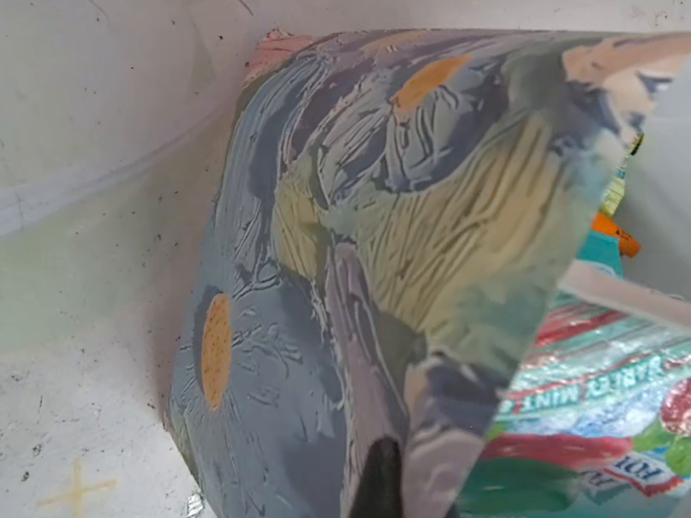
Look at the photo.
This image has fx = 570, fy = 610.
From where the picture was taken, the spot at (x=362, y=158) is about 12.5 cm away.
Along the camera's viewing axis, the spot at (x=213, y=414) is 20.6 cm out.
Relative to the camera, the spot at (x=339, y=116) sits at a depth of 14.1 cm.
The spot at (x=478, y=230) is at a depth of 8.5 cm.
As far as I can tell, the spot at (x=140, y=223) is 30.3 cm from the camera.
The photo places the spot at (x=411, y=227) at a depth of 10.1 cm.
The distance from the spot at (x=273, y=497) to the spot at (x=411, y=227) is 7.9 cm.
